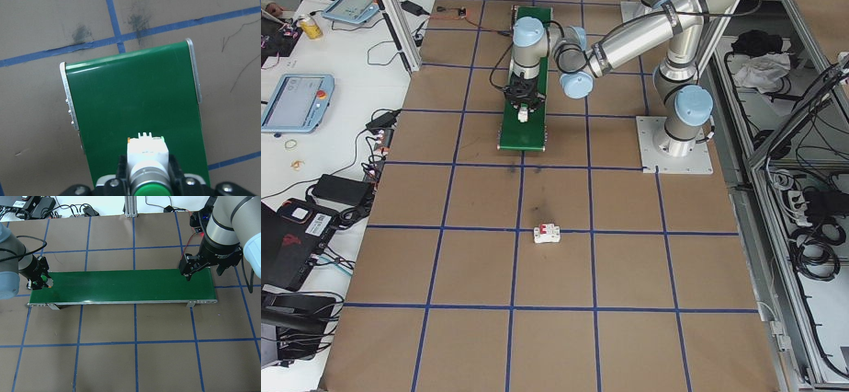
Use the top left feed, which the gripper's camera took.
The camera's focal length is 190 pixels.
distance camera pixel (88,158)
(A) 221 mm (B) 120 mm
A
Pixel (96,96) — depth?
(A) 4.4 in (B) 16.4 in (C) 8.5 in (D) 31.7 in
C
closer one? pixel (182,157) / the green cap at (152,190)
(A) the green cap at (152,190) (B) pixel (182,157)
A
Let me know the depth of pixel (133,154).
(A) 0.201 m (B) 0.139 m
B
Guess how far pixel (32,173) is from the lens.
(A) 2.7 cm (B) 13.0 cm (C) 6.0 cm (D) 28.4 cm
D
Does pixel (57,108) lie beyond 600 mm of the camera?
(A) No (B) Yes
A
